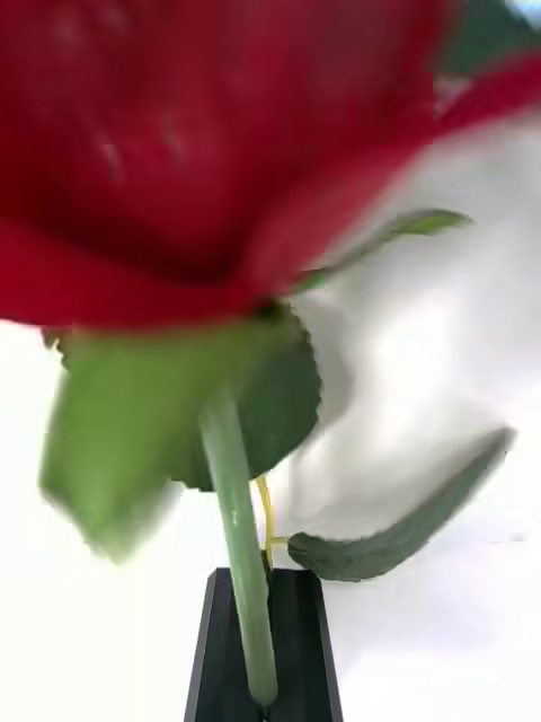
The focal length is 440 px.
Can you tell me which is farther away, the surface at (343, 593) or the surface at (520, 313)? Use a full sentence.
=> Of the surface at (343, 593) and the surface at (520, 313), the one farther from the camera is the surface at (343, 593).
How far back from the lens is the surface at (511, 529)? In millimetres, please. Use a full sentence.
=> The camera sees the surface at (511, 529) at a depth of 112 millimeters.
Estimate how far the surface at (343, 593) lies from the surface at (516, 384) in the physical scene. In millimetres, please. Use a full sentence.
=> The vector from the surface at (516, 384) to the surface at (343, 593) has a length of 71 millimeters.
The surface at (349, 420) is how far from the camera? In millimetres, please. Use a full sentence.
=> In this image, the depth of the surface at (349, 420) is roughly 109 millimeters.
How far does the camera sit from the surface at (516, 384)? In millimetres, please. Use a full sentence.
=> The camera's distance to the surface at (516, 384) comes out to 103 millimeters.
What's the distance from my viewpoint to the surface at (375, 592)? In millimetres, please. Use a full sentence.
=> The surface at (375, 592) has a depth from the camera of 119 millimeters.
